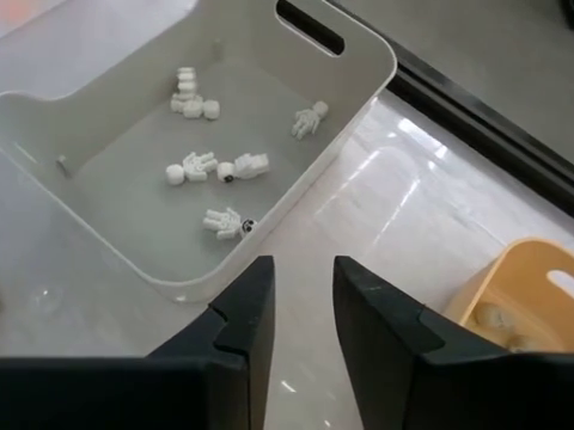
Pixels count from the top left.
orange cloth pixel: not in this picture
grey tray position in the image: <122, 227>
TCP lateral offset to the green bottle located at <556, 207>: can't see any green bottle
